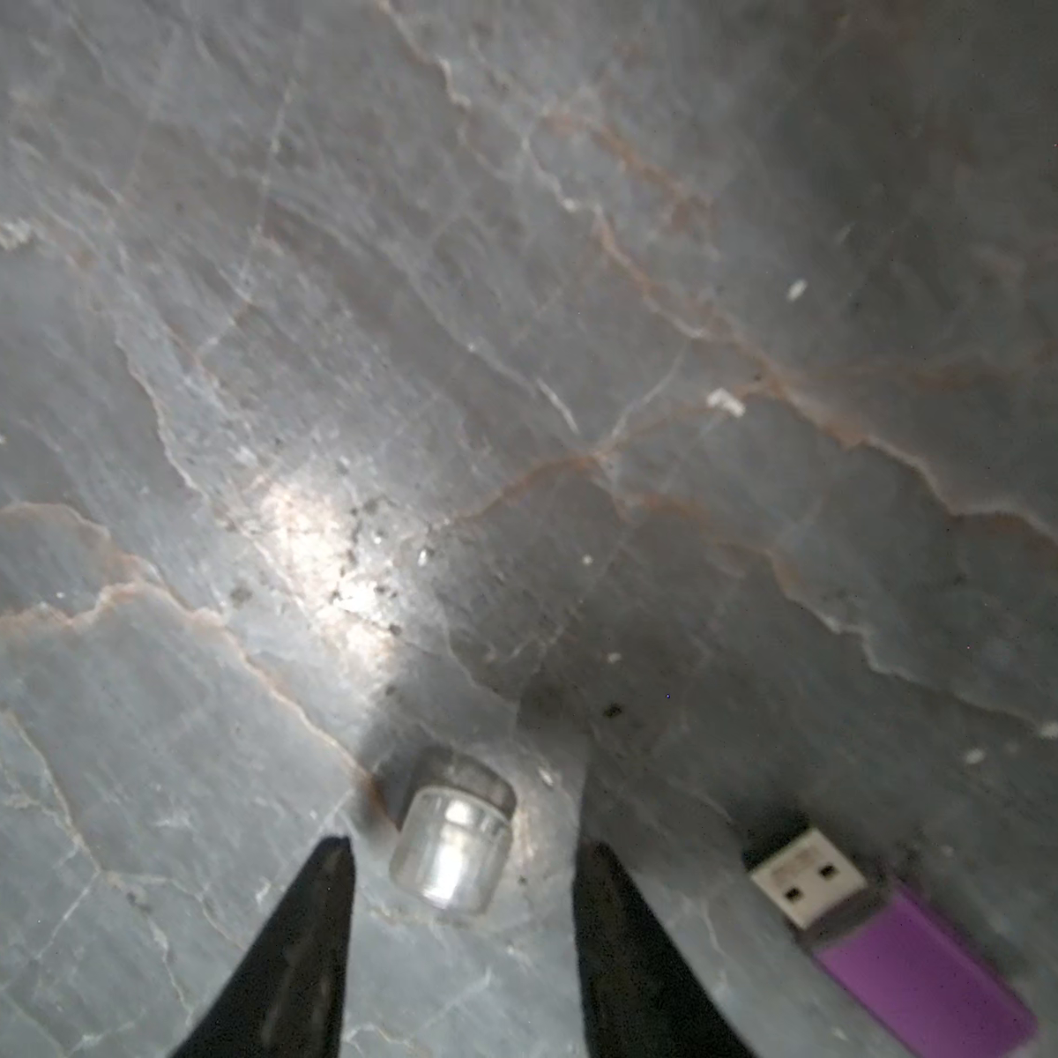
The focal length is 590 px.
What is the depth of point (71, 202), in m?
0.082
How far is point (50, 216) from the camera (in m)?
0.083
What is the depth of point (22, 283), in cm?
8.6
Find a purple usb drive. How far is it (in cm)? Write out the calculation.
Pixel: (868, 931)
Edges: (852, 995), (930, 912)
Size in pixels = √((930 - 852)² + (995 - 912)²) = 114 px
Actual size ≈ 1.7 cm
Depth = focal length × actual size / size in pixels = 590 × 1.7 / 114 = 8.8 cm
